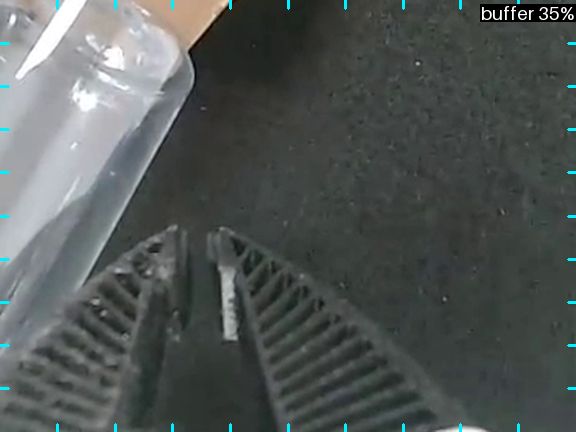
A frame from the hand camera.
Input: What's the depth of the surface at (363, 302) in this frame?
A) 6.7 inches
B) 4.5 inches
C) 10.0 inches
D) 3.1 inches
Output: A)
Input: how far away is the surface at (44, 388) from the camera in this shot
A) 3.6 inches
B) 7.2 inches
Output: A)
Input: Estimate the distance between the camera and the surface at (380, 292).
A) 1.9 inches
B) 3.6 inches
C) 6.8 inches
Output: C)
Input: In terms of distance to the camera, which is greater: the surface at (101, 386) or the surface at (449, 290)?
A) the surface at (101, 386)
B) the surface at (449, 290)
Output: B)
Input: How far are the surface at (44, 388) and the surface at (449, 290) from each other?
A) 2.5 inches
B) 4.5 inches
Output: B)
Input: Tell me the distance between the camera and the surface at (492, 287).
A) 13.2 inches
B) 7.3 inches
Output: B)
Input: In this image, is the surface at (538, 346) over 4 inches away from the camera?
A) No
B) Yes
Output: B)
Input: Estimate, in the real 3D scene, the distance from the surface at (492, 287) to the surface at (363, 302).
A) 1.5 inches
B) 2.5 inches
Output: A)
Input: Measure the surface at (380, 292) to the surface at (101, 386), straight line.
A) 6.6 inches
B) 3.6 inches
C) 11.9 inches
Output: B)
